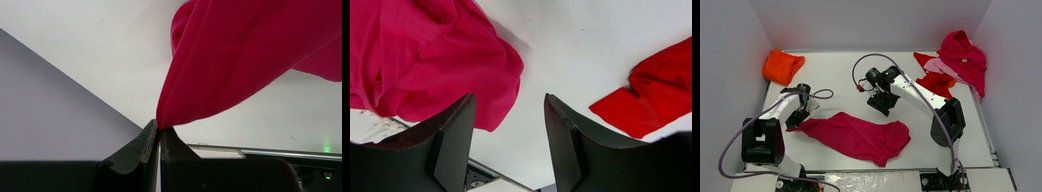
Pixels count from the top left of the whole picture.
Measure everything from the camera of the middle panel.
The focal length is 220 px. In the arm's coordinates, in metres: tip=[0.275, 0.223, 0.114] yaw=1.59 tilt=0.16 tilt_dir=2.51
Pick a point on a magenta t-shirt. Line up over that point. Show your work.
Magenta t-shirt: pixel (408, 43)
Where the gripper would land: (499, 16)
Gap right in the image ~ -0.089 m
Gap up in the image ~ -0.008 m
Image right, in the arm's axes = (cos(yaw), sin(yaw)) = (cos(1.59), sin(1.59)) = (-0.019, 1.000)
Image up, in the arm's axes = (-sin(yaw), cos(yaw)) = (-1.000, -0.019)
Move = gap right * image right + gap up * image up = -0.089 * (-0.019, 1.000) + (-0.008) * (-1.000, -0.019) = (0.010, -0.089) m
New position = tip + move = (0.275, 0.223) + (0.010, -0.089) = (0.285, 0.134) m
Distance to move = sqrt(0.010**2 + (-0.089)**2) = 0.090 m
Already lined up (within 0.02 m)? 0.090 >= 0.02, so no
